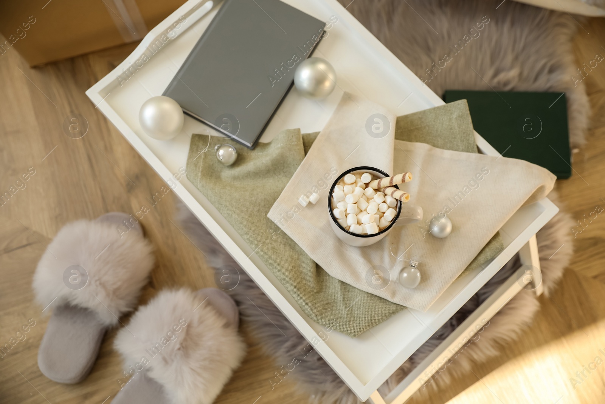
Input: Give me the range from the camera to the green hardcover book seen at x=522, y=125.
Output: 762 mm.
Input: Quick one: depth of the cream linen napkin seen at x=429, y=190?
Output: 533 mm.
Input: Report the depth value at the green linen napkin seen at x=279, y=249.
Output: 522 mm.
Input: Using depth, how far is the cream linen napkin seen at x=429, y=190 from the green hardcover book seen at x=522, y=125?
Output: 332 mm.
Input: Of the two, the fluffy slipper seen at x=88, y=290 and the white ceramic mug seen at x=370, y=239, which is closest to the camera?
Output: The white ceramic mug.
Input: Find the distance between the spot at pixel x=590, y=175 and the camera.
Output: 822 mm.
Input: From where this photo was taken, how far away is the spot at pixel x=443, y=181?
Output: 535 mm.
